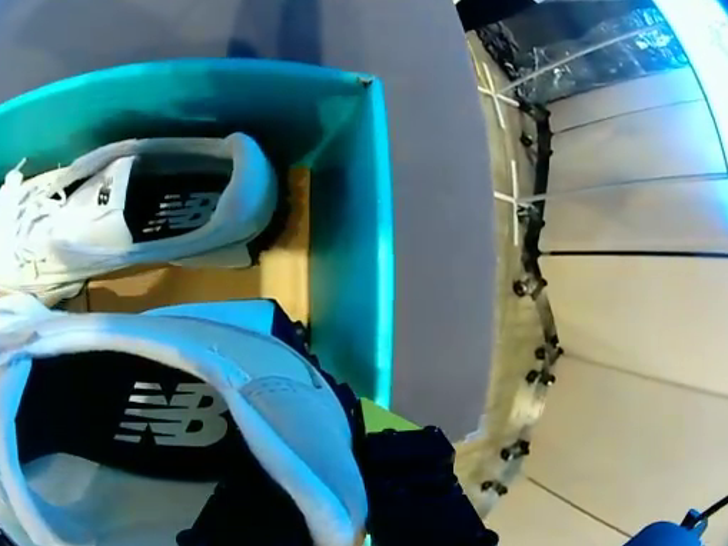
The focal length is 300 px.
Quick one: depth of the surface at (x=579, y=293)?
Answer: 121.0 cm.
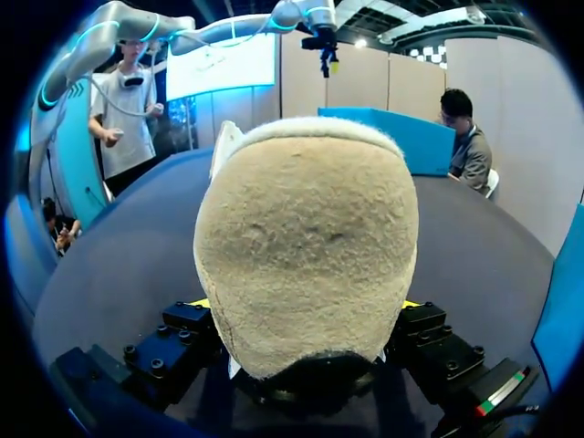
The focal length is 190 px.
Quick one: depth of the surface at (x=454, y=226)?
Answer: 21.9 cm.
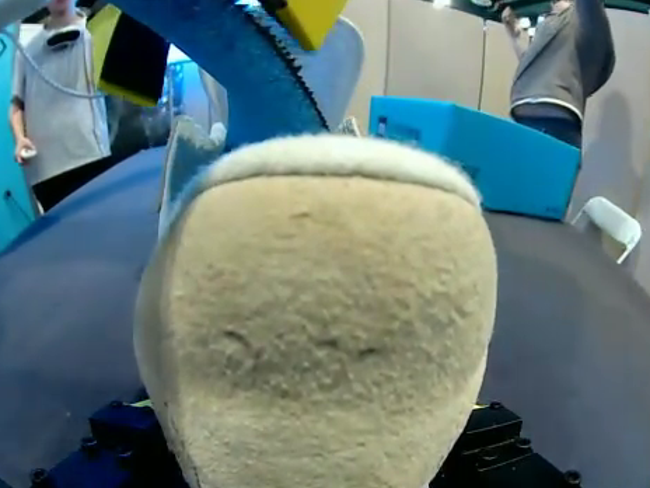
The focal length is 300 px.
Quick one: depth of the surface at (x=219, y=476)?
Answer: 4.2 cm.
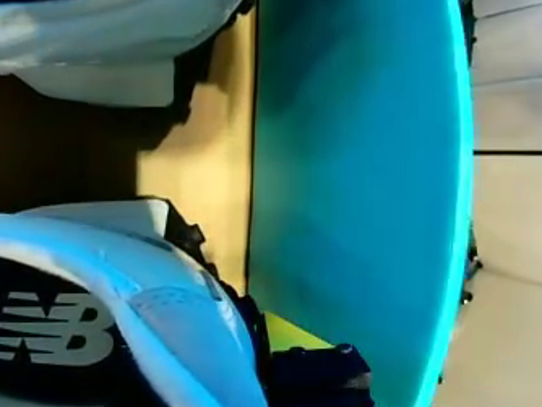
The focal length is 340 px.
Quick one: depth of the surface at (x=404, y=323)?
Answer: 10.2 cm.
